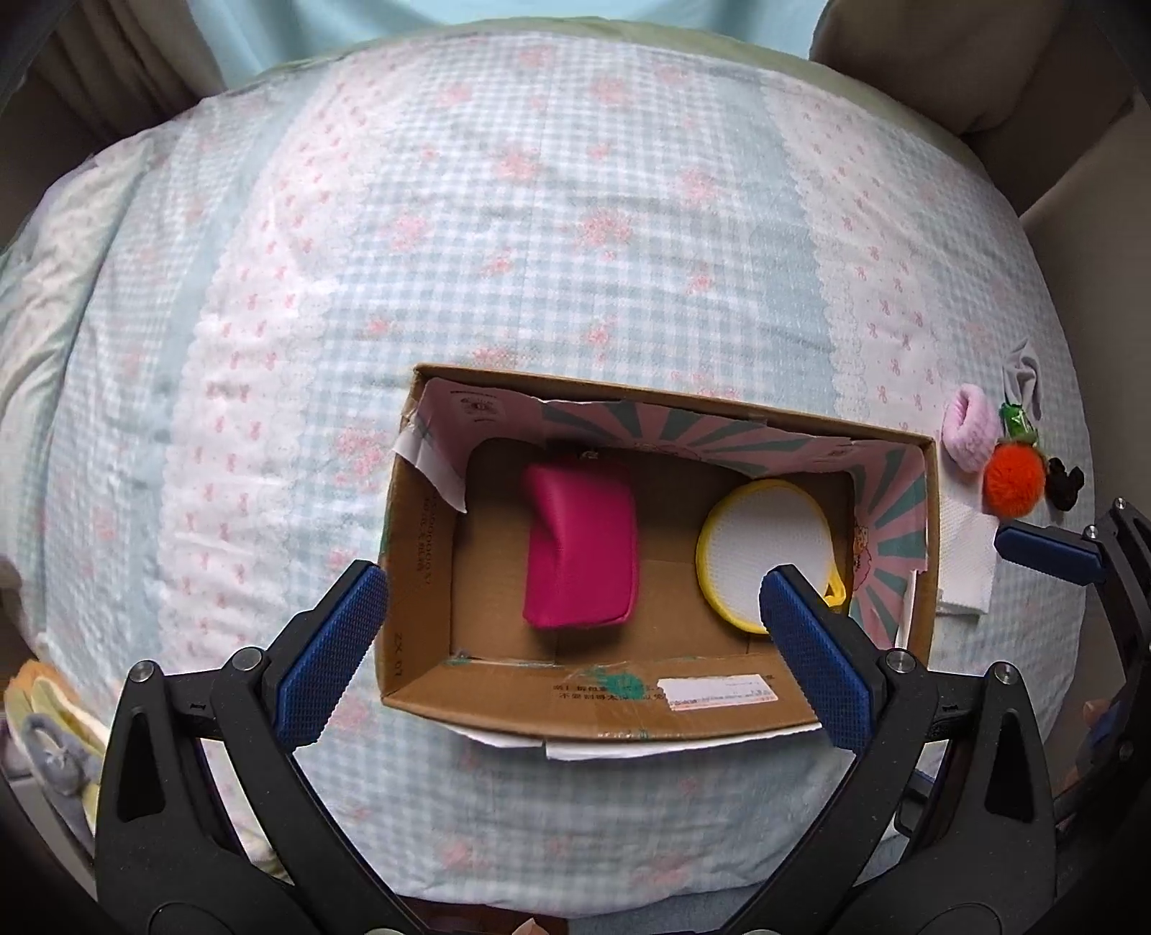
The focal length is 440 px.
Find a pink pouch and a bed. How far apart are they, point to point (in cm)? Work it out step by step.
Pink pouch: at (581, 543), depth ≈ 24.8 cm
Bed: at (504, 216), depth ≈ 34.5 cm
Offset across the image ≈ 26.0 cm
Depth offset = 34.5 - 24.8 = 9.7 cm
Total distance = sqrt(offset across the image^2 + depth offset^2) = sqrt(26.0^2 + 9.7^2) = 27.8 cm
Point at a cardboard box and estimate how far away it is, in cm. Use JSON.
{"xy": [598, 712], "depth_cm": 19.6}
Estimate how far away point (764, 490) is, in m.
0.29
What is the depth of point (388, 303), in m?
0.33
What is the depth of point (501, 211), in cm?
34.6
